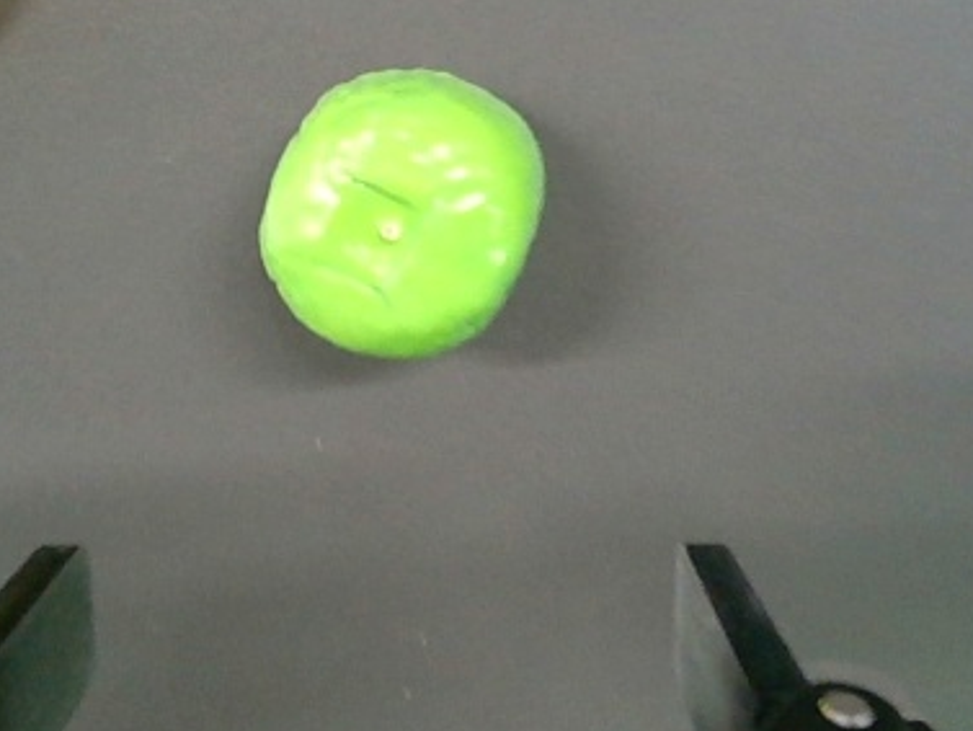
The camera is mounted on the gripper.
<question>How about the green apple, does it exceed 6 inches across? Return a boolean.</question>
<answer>false</answer>
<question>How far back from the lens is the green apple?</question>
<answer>The camera is 9.1 inches from the green apple.</answer>
